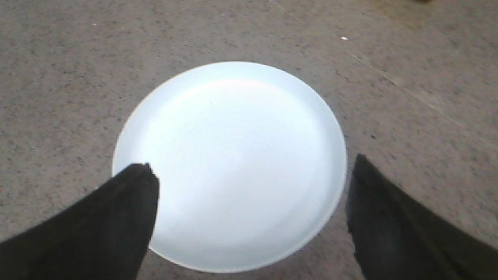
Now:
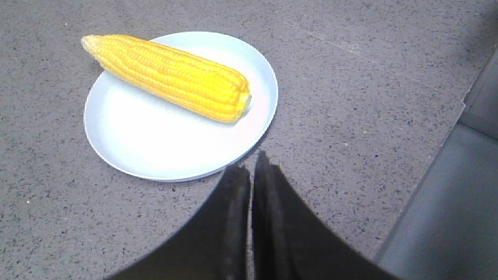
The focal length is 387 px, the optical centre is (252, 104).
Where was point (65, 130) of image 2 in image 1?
[91, 173]
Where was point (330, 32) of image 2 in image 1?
[410, 76]
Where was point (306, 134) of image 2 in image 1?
hidden
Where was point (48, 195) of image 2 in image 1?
hidden
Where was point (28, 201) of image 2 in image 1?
hidden
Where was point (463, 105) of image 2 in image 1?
out of view
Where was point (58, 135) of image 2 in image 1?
[84, 180]
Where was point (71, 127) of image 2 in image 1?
[98, 171]
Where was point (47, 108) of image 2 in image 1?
[72, 140]
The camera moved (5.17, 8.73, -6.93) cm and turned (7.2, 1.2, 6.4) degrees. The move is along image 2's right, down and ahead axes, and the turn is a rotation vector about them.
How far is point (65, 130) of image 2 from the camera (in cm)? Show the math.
Same point in image 1: (91, 173)
Lens distortion: small
Without the rotation = (91, 173) rotated by (-7.2, -1.2, -6.4) degrees = (88, 244)
Shift in y = 244 − 130 = 114 px
Pixels from centre = 244 − 104 = 140 px
Depth = (focal length × move down − pixels from centre × move ahead) ÷ shift = (387 × 8.73 − 140 × (-6.93)) ÷ 114 = (3378.51 − (-970.2)) ÷ 114 = 4348.71 ÷ 114 = 38.1 cm
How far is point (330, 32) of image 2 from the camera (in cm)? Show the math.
Same point in image 1: (410, 76)
Lens distortion: small
Without the rotation = (410, 76) rotated by (-7.2, -1.2, -6.4) degrees = (399, 108)
Shift in y = 108 − 32 = 76 px
Pixels from centre = 108 − 104 = 4 px
Depth = (focal length × move down − pixels from centre × move ahead) ÷ shift = (387 × 8.73 − 4 × (-6.93)) ÷ 76 = (3378.51 − (-27.72)) ÷ 76 = 3406.23 ÷ 76 = 44.8 cm
